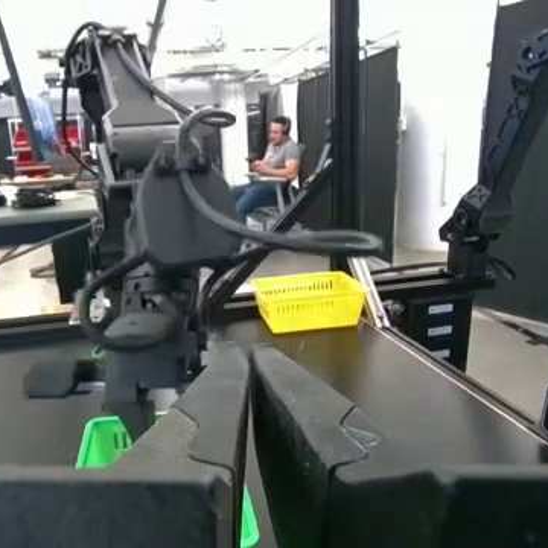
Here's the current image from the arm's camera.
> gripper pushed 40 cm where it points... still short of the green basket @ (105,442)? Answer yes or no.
No
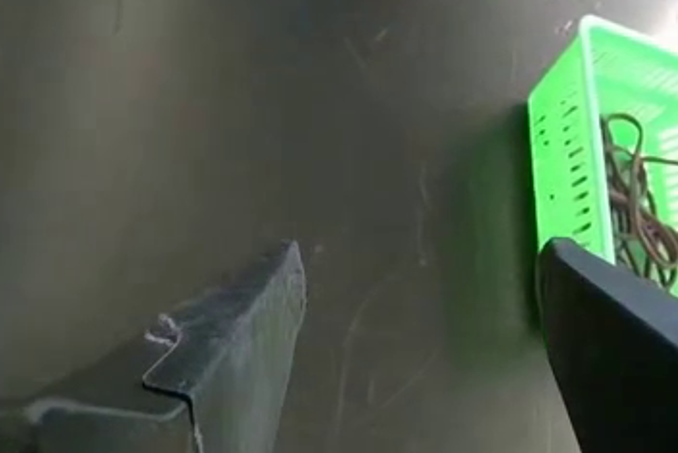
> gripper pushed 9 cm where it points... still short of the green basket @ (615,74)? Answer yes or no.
Yes
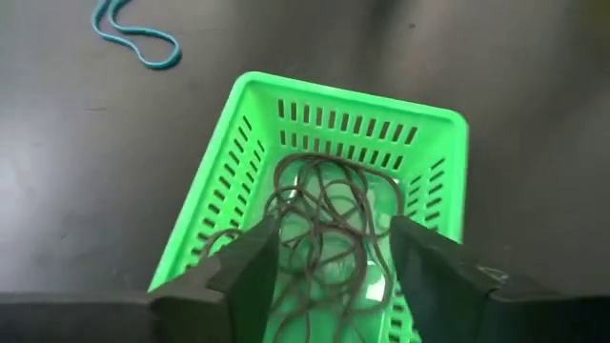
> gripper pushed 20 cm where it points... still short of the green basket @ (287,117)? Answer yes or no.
No
